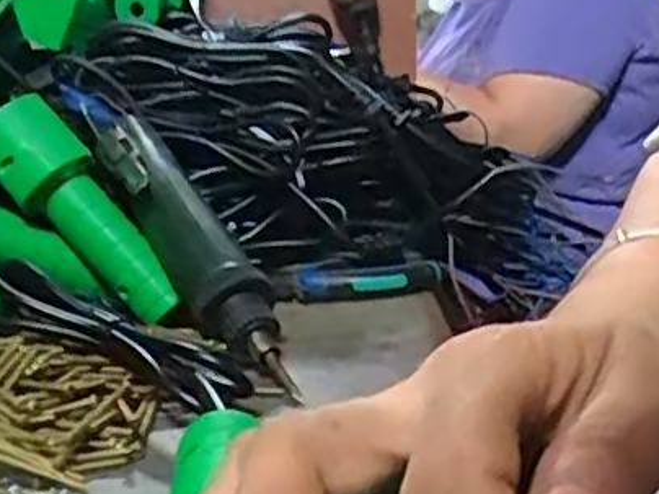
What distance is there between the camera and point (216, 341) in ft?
1.536

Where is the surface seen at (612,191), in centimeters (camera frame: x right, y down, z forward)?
(40.0, -7.9, 131.1)

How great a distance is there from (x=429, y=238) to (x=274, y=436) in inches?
18.15

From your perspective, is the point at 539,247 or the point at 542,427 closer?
the point at 542,427

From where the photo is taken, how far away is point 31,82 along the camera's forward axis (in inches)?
25.29

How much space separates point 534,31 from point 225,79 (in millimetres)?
721

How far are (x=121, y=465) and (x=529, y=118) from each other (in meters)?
0.948

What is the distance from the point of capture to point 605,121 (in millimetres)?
1274

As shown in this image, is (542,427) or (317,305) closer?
(542,427)

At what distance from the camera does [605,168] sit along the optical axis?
1295 millimetres

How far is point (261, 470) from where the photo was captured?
0.179 m

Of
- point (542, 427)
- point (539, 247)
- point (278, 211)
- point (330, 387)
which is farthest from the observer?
point (539, 247)

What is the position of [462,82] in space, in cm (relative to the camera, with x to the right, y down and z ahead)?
(19.0, -23.6, 131.8)

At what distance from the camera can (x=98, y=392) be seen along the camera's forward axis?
0.408m

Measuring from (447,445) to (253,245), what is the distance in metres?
0.453

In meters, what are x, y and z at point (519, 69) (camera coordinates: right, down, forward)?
(0.258, -0.242, 1.253)

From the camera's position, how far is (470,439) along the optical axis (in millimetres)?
170

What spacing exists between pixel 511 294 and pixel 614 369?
0.496 metres

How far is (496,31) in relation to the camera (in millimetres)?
1277

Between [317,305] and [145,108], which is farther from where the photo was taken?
[145,108]

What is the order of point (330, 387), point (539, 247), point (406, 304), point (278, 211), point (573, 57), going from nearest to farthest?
point (330, 387)
point (406, 304)
point (278, 211)
point (539, 247)
point (573, 57)

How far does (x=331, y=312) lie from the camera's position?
55.8 centimetres

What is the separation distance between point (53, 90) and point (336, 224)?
0.729 ft
